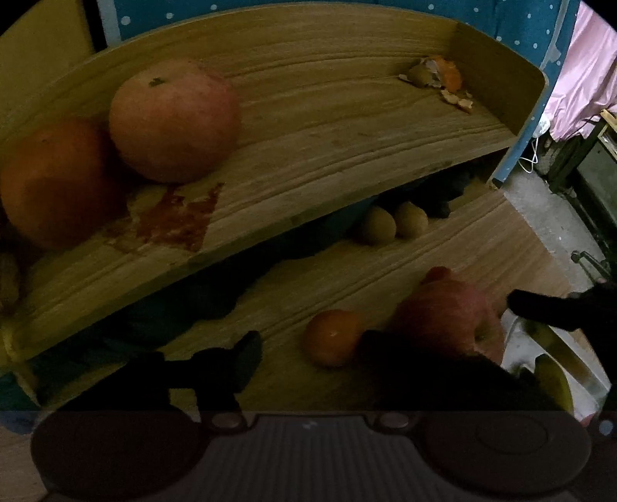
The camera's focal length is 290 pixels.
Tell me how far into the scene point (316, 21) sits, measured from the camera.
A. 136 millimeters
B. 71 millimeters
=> A
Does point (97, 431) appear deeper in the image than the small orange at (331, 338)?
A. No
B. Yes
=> A
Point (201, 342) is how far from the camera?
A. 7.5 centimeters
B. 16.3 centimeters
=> B
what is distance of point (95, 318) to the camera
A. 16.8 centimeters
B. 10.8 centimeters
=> B
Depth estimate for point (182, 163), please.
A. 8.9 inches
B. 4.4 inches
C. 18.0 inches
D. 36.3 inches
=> B
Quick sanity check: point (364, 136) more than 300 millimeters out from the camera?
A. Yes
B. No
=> B
